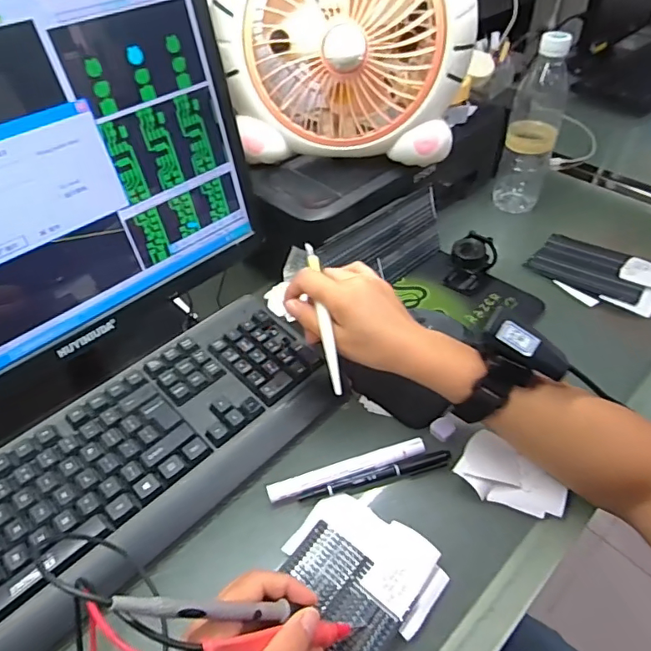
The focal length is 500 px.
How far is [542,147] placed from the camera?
2.260 ft

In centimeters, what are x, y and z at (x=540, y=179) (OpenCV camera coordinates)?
(31.3, -21.2, 73.1)

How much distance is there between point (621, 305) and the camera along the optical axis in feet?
1.962

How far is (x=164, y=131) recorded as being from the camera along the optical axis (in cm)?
45.2

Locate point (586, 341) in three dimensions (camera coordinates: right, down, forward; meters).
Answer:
(0.310, 0.019, 0.596)

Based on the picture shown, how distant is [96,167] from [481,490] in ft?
1.390

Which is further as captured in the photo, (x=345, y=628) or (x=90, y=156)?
(x=90, y=156)

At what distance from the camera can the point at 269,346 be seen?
1.686ft

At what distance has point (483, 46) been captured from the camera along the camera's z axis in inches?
36.47

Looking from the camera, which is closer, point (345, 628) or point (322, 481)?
point (345, 628)

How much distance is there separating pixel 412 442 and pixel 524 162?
1.558 feet

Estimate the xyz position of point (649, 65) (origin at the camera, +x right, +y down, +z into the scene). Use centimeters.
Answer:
(72.2, -57.9, 111.8)

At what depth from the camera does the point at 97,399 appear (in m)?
0.457

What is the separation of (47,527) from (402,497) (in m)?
0.281

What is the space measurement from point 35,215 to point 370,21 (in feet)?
1.181

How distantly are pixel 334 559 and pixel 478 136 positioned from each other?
1.929 ft

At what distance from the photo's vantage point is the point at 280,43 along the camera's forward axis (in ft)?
1.671

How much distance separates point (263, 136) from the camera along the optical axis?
1.806 feet

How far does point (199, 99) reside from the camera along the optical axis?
1.532 ft

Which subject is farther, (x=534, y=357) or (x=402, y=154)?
(x=402, y=154)

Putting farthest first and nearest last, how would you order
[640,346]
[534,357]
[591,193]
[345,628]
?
[591,193] → [640,346] → [534,357] → [345,628]

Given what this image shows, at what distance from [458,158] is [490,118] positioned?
0.069 m

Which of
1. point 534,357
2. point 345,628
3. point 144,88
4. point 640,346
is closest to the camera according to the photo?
point 345,628
